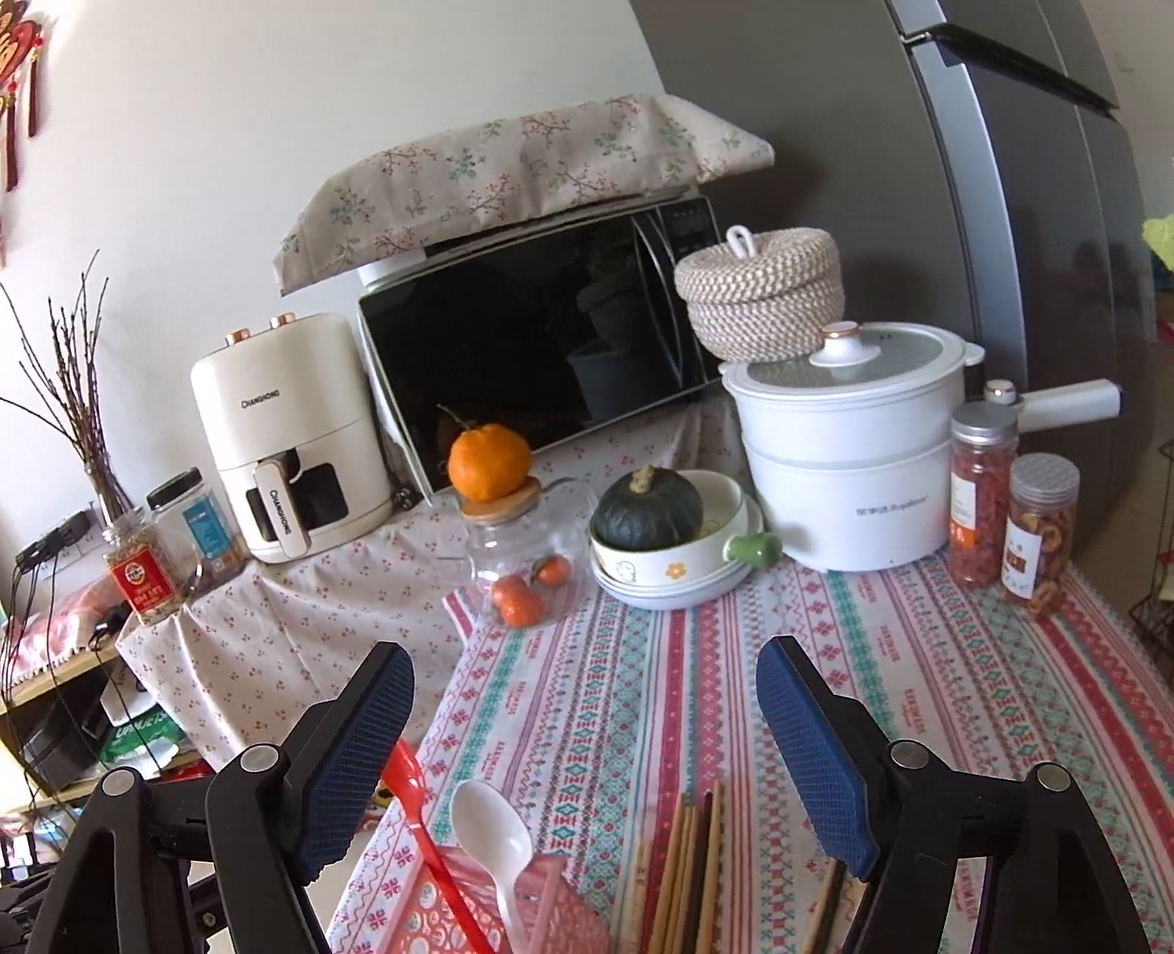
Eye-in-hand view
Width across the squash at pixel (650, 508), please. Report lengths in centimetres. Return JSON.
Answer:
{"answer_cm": 9.9}
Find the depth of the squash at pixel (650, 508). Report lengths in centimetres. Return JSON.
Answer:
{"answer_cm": 48.6}
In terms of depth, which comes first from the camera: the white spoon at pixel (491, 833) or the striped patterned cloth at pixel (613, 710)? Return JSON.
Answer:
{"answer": "white spoon"}
